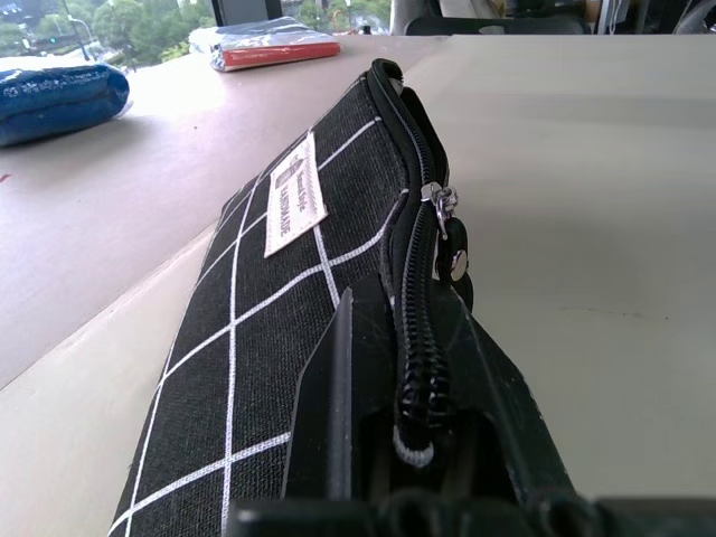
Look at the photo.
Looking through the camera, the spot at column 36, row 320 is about 203 millimetres away.
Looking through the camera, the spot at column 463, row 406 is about 62 millimetres away.
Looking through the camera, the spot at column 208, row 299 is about 170 millimetres away.
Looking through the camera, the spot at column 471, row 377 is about 65 millimetres away.
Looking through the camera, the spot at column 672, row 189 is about 246 millimetres away.
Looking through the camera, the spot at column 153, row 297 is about 210 millimetres away.
